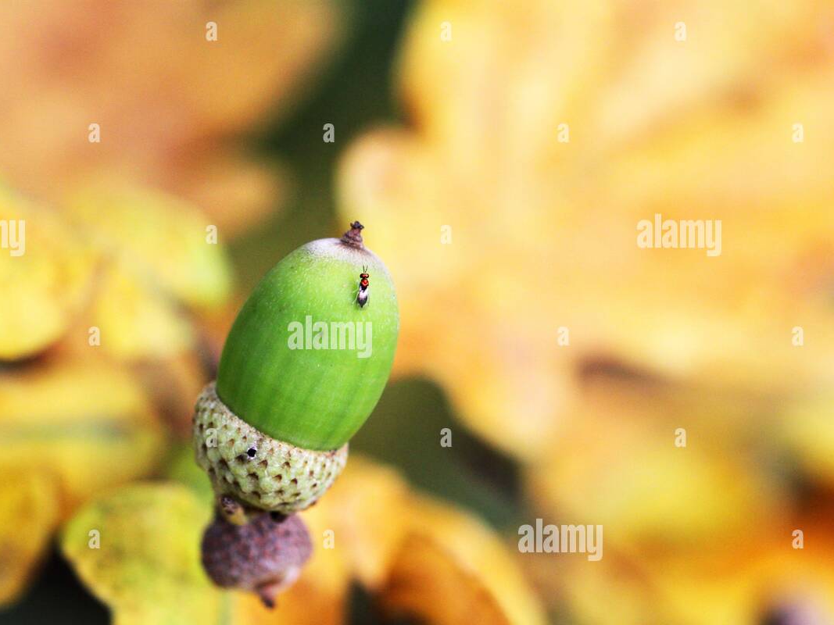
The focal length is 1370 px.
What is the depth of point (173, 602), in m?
0.168
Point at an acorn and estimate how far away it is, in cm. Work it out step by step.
Position in the image: (296, 380)
Edges: (211, 575), (360, 225)
Apparent size = √((360 - 211)² + (575 - 225)²) = 380 px
Real size ≈ 3.9 cm
Distance from the camera = focal length · real size / apparent size = 1370 · 3.9 / 380 = 14.1 cm
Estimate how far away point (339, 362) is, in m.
0.137
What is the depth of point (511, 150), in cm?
20.5
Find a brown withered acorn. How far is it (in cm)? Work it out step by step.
Position in the image: (257, 553)
Edges: (203, 557), (312, 550)
Apparent size = √((312 - 203)² + (557 - 550)²) = 109 px
Real size ≈ 1.2 cm
Distance from the camera = focal length · real size / apparent size = 1370 · 1.2 / 109 = 15.1 cm
